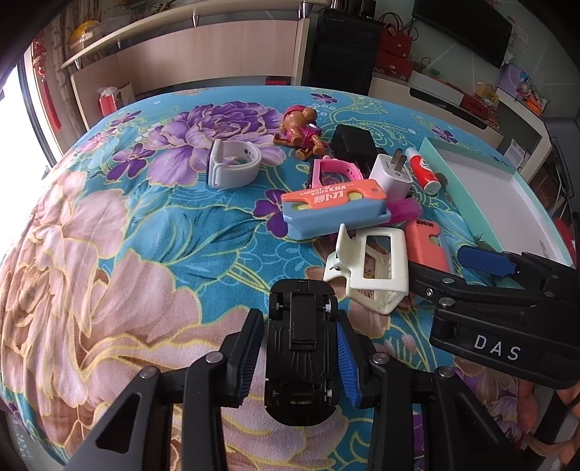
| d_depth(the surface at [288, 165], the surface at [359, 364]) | 14.8 centimeters |
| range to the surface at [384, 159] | 17.6 centimeters |
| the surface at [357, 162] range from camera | 21.2 centimeters |
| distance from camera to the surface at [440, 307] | 8.0 centimeters |
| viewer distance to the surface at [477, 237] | 17.4 centimeters |
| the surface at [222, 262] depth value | 14.2 centimeters |
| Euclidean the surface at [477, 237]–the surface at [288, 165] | 20.9 centimeters |
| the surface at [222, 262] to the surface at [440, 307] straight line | 12.8 centimeters |
